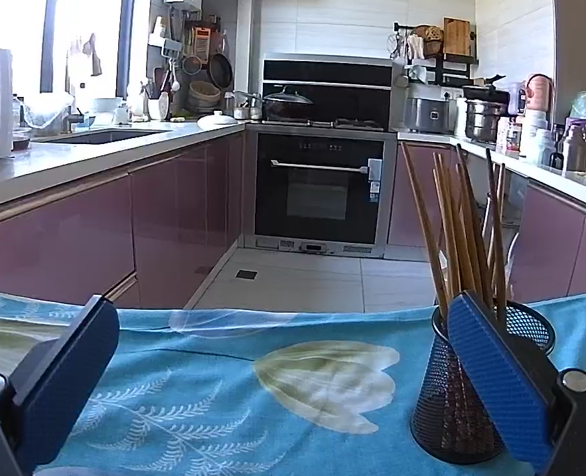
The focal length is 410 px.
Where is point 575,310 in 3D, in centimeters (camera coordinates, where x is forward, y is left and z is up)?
(44.2, -37.1, -10.9)

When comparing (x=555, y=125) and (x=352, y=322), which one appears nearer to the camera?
(x=352, y=322)

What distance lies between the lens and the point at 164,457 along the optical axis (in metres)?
0.24

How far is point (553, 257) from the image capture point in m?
1.06

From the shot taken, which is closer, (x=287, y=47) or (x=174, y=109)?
(x=174, y=109)

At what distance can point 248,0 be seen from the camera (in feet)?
8.45

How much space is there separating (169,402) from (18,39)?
165.2cm

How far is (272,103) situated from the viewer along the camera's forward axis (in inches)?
100.33

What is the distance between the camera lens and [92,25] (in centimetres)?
176.6

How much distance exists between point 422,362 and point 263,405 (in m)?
0.16

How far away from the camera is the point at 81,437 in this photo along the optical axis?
0.794ft

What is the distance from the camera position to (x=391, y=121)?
2665 mm

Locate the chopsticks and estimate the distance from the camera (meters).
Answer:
(462,230), 0.288 meters

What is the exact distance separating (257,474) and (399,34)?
2931 millimetres

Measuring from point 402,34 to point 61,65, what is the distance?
87.79 inches

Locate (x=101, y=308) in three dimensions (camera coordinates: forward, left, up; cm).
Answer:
(10.1, 5.1, -2.0)

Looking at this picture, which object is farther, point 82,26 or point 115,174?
point 82,26

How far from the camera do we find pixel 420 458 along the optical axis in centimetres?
25.6
